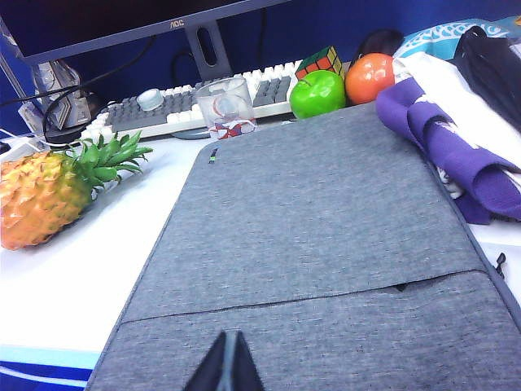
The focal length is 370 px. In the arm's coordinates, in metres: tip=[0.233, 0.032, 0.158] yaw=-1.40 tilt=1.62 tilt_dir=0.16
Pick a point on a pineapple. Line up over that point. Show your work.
Pineapple: pixel (37, 195)
Where the gripper would land: below the picture
Error right in the picture ≈ -0.287 m
Error up in the picture ≈ 0.305 m
Picture right, in the arm's axes = (cos(yaw), sin(yaw)) = (cos(-1.40), sin(-1.40)) = (0.170, -0.985)
Picture up, in the arm's axes = (-sin(yaw), cos(yaw)) = (0.985, 0.170)
Move = error right × picture right + error up × picture up = -0.287 × (0.170, -0.985) + 0.305 × (0.985, 0.170) = (0.252, 0.335) m
Target = tip + move = (0.233, 0.032) + (0.252, 0.335) = (0.485, 0.367) m
Distance to move = √(0.252² + 0.335²) = 0.419 m
Lined up before moving (within 0.02 m)? 0.419 ≥ 0.02, so no
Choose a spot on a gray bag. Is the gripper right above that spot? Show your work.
Gray bag: pixel (326, 245)
Where the gripper would land: below the picture
Error right in the picture ≈ 0.027 m
Error up in the picture ≈ 0.186 m
Picture right, in the arm's axes = (cos(yaw), sin(yaw)) = (cos(-1.40), sin(-1.40)) = (0.170, -0.985)
Picture up, in the arm's axes = (-sin(yaw), cos(yaw)) = (0.985, 0.170)
Move = error right × picture right + error up × picture up = 0.027 × (0.170, -0.985) + 0.186 × (0.985, 0.170) = (0.188, 0.005) m
Target = tip + move = (0.233, 0.032) + (0.188, 0.005) = (0.421, 0.037) m
Distance to move = √(0.188² + 0.005²) = 0.188 m
Lined up (within 0.02 m)? 0.188 ≥ 0.02, so no
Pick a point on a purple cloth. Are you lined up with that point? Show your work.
Purple cloth: pixel (465, 155)
Where the gripper would land: below the picture
Error right in the picture ≈ 0.149 m
Error up in the picture ≈ 0.214 m
Picture right, in the arm's axes = (cos(yaw), sin(yaw)) = (cos(-1.40), sin(-1.40)) = (0.170, -0.985)
Picture up, in the arm's axes = (-sin(yaw), cos(yaw)) = (0.985, 0.170)
Move = error right × picture right + error up × picture up = 0.149 × (0.170, -0.985) + 0.214 × (0.985, 0.170) = (0.236, -0.110) m
Target = tip + move = (0.233, 0.032) + (0.236, -0.110) = (0.469, -0.078) m
Distance to move = √(0.236² + (-0.110)²) = 0.260 m
Lined up (within 0.02 m)? 0.260 ≥ 0.02, so no
